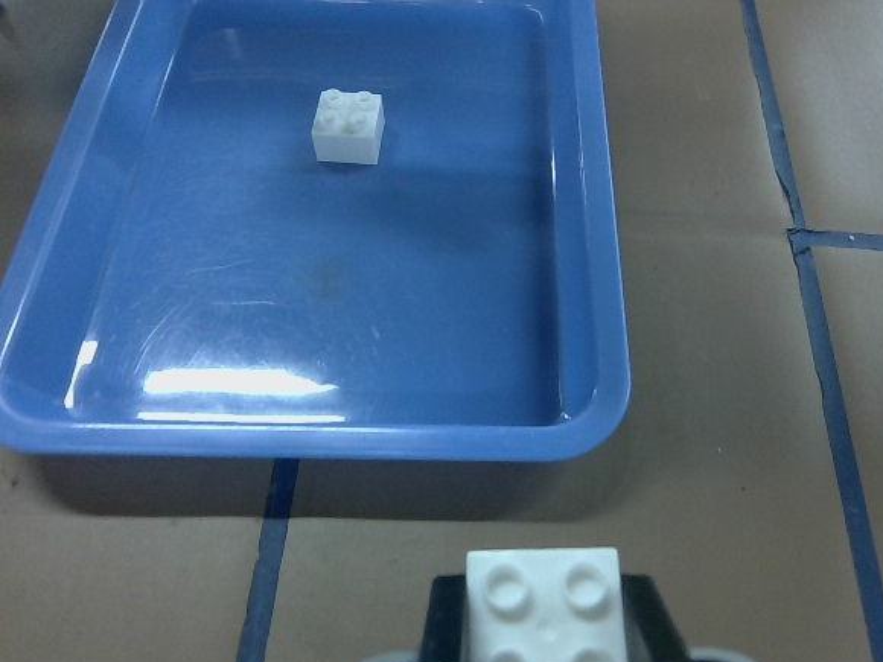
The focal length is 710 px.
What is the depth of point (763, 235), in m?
0.363
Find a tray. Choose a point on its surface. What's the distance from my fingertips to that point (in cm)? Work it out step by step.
Where the fingertips would meet: pixel (542, 620), depth ≈ 16.0 cm
Tray: pixel (218, 292), depth ≈ 33.3 cm
Forward = object depth - fingertip depth = 33.3 - 16.0 = 17.3 cm
Right of the fingertips ≈ -14.0 cm
Down from the fingertips ≈ -9.2 cm
Total distance = sqrt(forward^2 + right^2 + down^2) = sqrt(17.3^2 + (-14.0)^2 + (-9.2)^2) = 24.1 cm
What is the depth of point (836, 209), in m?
0.373
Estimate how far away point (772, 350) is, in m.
0.330
